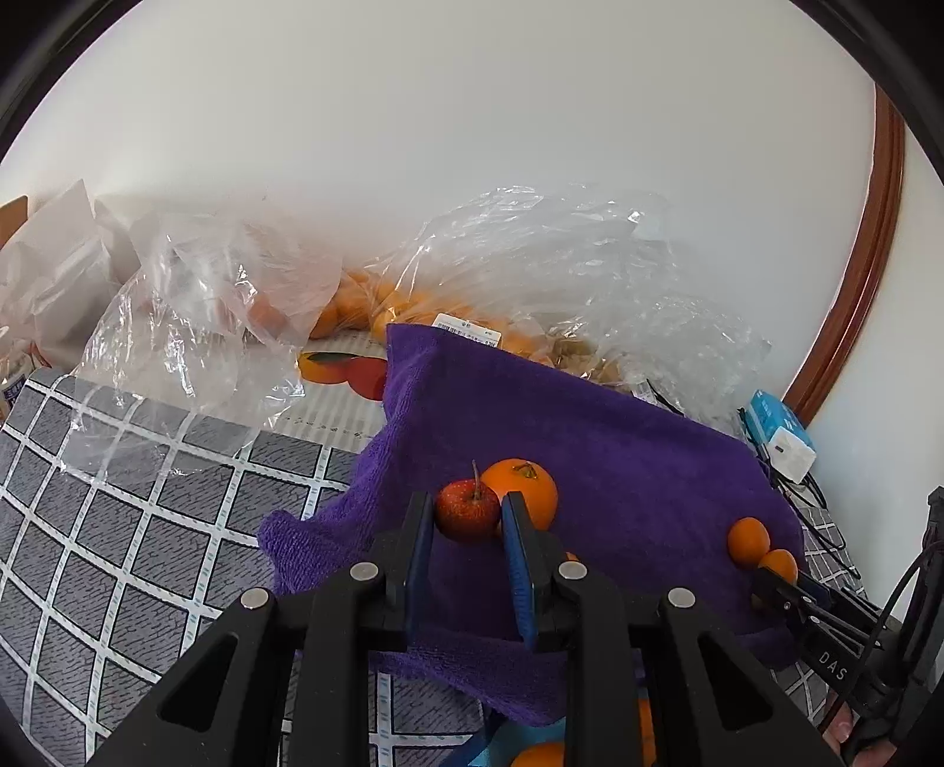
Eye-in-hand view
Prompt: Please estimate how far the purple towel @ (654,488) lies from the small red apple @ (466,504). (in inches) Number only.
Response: 7.7

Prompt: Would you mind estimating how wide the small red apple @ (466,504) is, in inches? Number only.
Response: 0.9

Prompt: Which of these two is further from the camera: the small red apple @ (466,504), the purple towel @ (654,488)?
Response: purple towel

